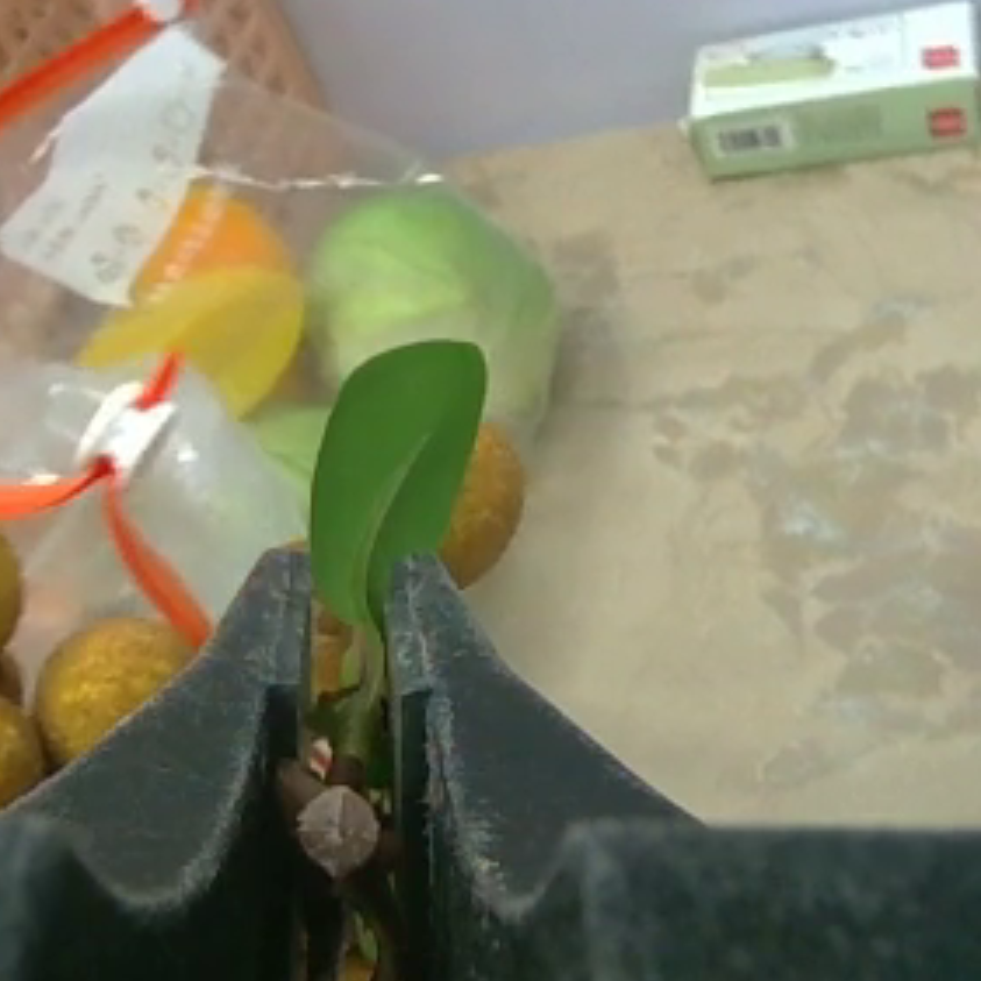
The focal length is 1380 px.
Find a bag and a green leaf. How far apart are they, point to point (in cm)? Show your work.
Bag: at (134, 211), depth ≈ 49.4 cm
Green leaf: at (413, 403), depth ≈ 15.7 cm
Offset across the image ≈ 11.8 cm
Depth offset = 49.4 - 15.7 = 33.7 cm
Straight-line distance = √(offset across the image² + depth offset²) = √(11.8² + 33.7²) = 35.7 cm
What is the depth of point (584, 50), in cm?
62.6
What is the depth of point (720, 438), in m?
0.490
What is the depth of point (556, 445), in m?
0.518
